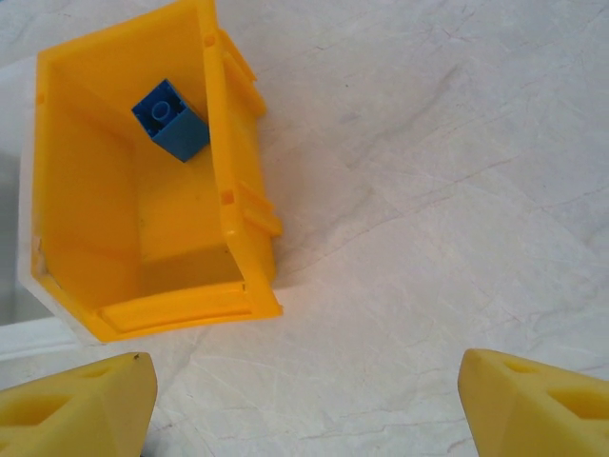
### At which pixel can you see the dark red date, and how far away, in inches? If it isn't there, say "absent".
absent

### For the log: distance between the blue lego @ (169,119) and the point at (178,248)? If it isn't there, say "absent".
3.4 inches

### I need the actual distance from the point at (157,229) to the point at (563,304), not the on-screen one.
10.1 inches

